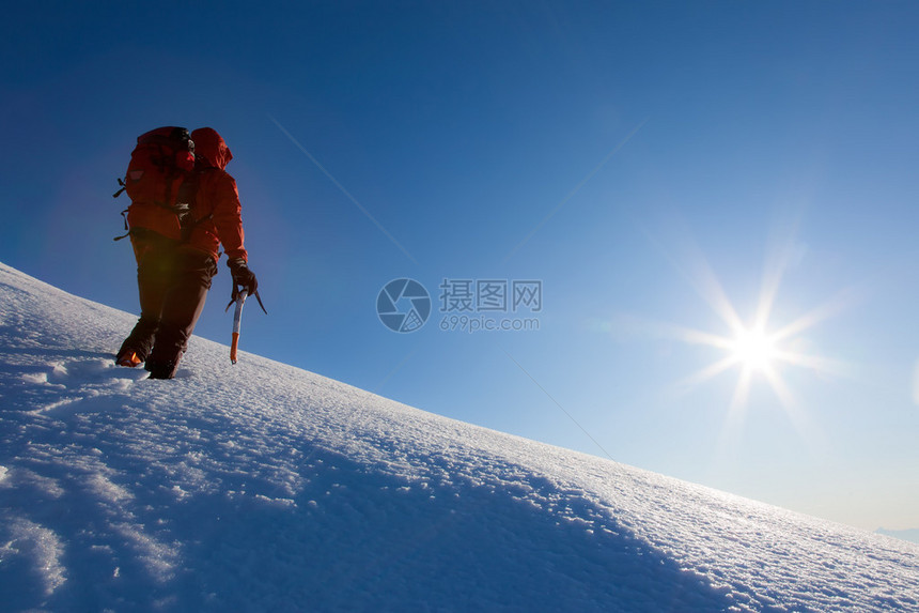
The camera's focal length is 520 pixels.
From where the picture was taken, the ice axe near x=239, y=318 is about 3549 mm away.
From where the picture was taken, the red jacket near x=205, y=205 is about 3529 mm away.
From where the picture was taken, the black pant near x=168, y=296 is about 3347 mm away.
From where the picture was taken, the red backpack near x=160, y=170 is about 3411 mm away.
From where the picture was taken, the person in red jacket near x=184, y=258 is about 3464 mm away.
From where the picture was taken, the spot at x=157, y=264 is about 3506 mm away.
